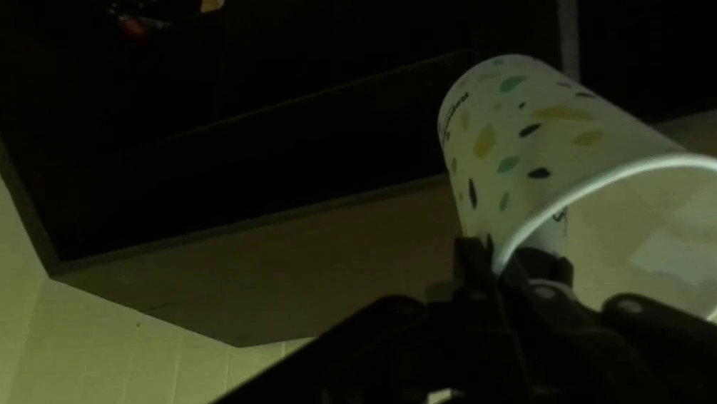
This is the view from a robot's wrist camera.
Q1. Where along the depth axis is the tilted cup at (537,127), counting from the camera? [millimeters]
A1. 161

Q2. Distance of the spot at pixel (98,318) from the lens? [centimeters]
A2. 84.5

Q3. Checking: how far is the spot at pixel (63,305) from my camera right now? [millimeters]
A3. 891

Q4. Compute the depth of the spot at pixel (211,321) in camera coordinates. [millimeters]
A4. 576

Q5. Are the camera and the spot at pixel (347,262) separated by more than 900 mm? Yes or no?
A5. No.

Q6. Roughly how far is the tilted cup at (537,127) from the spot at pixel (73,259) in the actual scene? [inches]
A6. 16.9

